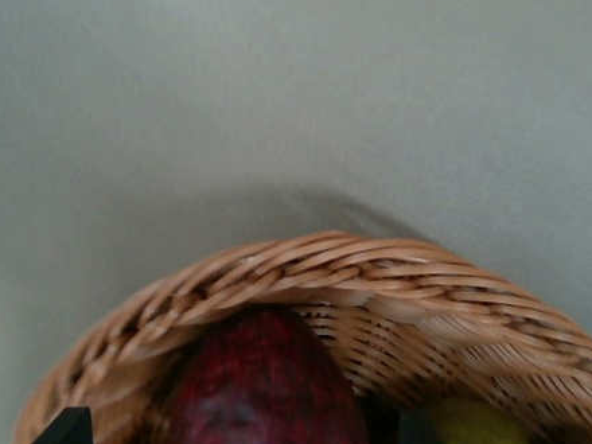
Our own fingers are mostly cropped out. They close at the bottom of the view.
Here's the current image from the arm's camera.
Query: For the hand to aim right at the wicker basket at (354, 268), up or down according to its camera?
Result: up
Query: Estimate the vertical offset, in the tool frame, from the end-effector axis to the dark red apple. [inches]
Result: 0.1 inches up
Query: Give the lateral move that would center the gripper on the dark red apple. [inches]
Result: 0.3 inches to the right
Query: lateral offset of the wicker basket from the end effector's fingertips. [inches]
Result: 1.4 inches to the right
